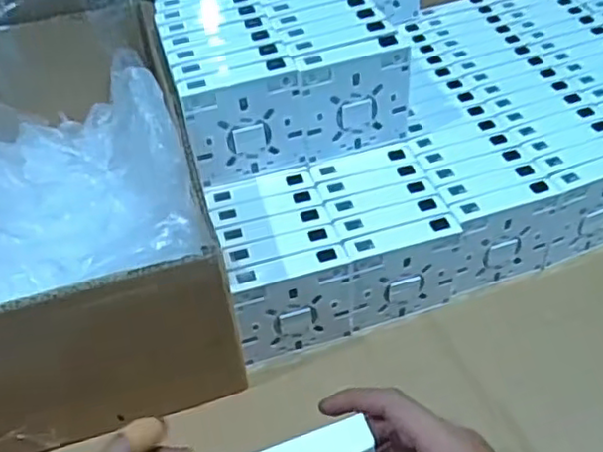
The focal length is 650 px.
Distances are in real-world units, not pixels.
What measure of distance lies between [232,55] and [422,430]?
29.4 centimetres

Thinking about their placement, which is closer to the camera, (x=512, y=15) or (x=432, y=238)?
(x=432, y=238)

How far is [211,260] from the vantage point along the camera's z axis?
1.213 ft

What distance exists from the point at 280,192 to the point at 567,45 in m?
0.330

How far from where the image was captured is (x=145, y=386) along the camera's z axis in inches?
17.42

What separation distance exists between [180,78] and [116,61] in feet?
0.548

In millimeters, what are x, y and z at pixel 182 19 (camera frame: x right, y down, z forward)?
(-95, -165, 523)

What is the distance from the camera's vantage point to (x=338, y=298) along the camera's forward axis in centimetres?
47.0

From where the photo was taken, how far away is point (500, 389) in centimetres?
46.3

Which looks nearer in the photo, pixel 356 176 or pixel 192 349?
pixel 192 349

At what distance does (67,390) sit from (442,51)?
0.450 metres

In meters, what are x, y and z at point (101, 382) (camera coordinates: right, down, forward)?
(-0.131, 0.103, 0.427)

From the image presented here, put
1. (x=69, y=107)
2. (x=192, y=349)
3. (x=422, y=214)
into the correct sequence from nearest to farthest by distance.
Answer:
(x=192, y=349) → (x=422, y=214) → (x=69, y=107)

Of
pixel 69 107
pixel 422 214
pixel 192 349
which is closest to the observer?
pixel 192 349

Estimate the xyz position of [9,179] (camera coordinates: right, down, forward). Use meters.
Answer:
(-0.251, -0.040, 0.561)

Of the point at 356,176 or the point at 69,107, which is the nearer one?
the point at 356,176

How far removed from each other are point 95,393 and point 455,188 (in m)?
0.298

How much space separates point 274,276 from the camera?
1.448 feet

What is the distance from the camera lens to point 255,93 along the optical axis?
464mm

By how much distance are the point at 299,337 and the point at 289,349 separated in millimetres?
14

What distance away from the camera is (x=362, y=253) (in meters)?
0.452

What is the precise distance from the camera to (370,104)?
50.3 cm

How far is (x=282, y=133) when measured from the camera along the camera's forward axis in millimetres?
495
